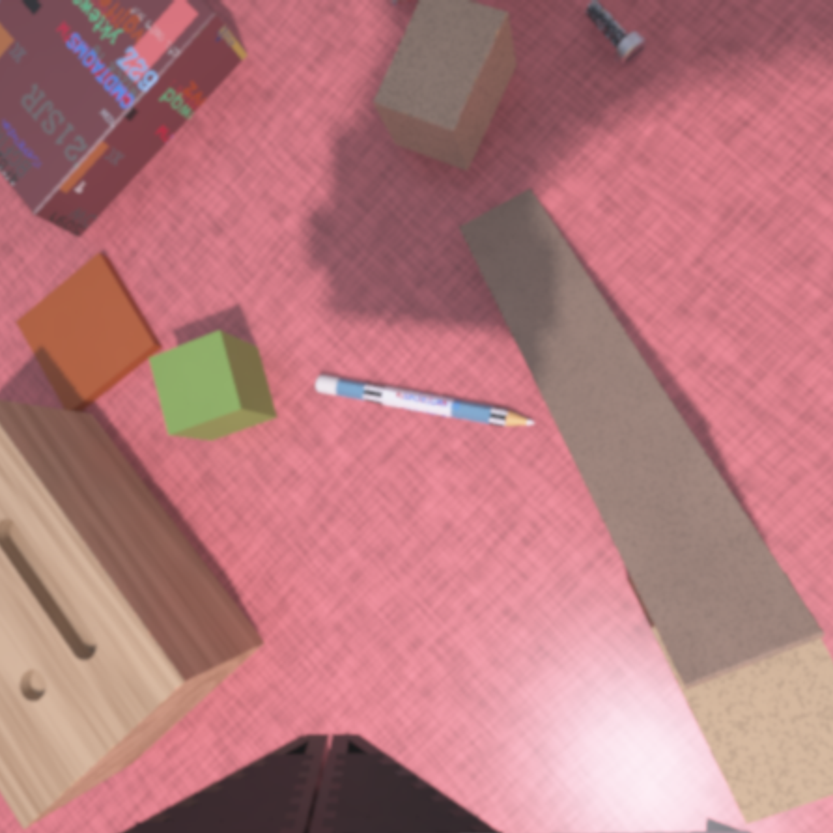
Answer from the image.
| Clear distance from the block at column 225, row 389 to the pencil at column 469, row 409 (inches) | 1.1 |
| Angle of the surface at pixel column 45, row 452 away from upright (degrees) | 0 |
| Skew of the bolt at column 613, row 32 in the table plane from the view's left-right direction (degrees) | 54 |
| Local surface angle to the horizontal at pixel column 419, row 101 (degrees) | 0 |
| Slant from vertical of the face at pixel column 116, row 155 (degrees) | 0 |
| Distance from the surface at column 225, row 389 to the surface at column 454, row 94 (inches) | 7.1 |
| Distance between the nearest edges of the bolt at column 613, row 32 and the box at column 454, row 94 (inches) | 1.6 |
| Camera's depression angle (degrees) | 75 |
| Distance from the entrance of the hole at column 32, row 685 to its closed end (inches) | 0.3 |
